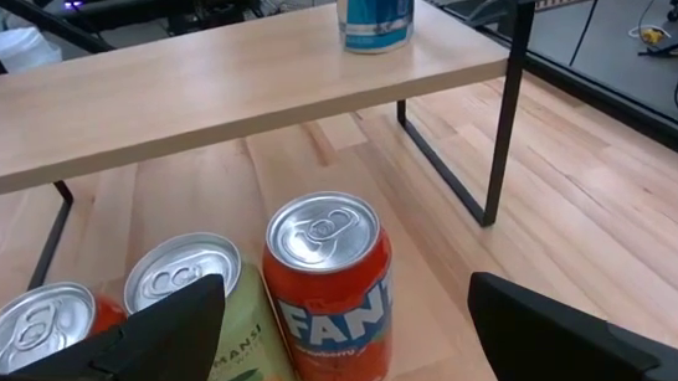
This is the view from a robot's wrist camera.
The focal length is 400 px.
(1) Looking down the gripper's axis, how far ahead of the tips is the orange can?
[1] 6 cm
[2] 9 cm
[3] 4 cm
[4] 13 cm
Solution: 1
(2) Are you pointing at the orange can closely enough that the miss is under 1.8 cm?
[1] No
[2] Yes
Solution: 1
